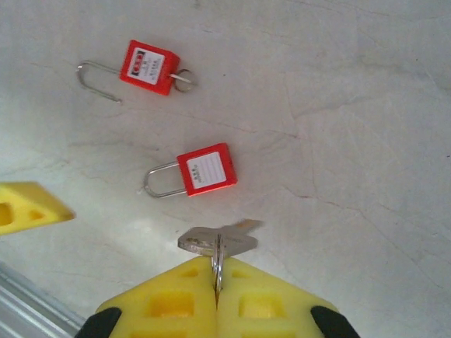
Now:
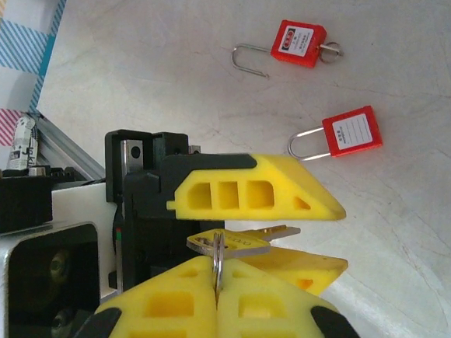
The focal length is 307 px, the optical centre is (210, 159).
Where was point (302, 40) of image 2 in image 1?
[153, 66]
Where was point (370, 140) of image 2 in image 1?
[224, 179]
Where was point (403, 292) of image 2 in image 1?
hidden
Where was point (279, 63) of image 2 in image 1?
[131, 87]
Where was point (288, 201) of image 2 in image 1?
moved
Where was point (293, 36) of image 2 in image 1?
[143, 61]
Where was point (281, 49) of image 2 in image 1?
[130, 74]
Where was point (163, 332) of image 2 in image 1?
on the gripper
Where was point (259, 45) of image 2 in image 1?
[107, 64]
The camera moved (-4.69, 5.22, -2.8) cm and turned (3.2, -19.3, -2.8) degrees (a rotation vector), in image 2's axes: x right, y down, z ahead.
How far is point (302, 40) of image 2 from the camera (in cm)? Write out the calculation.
Match in image 1: (153, 66)
Lens distortion: small
Corrected for the turn = (153, 66) rotated by (-3.2, 19.3, 2.8) degrees = (262, 85)
Shift in y = 85 - 40 = 45 px
Pixels from centre = 85 - 159 = -74 px
Depth = (focal length * move down - pixels from centre * move ahead) / shift = (307 * 5.22 - (-74) * (-2.8)) / 45 = (1602.54 - 207.2) / 45 = 1395.34 / 45 = 31.0 cm
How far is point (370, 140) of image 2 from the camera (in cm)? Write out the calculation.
Match in image 1: (224, 179)
Lens distortion: small
Corrected for the turn = (224, 179) rotated by (-3.2, 19.3, 2.8) degrees = (332, 202)
Shift in y = 202 - 140 = 62 px
Pixels from centre = 202 - 159 = 43 px
Depth = (focal length * move down - pixels from centre * move ahead) / shift = (307 * 5.22 - 43 * (-2.8)) / 62 = (1602.54 - (-120.4)) / 62 = 1722.94 / 62 = 27.8 cm
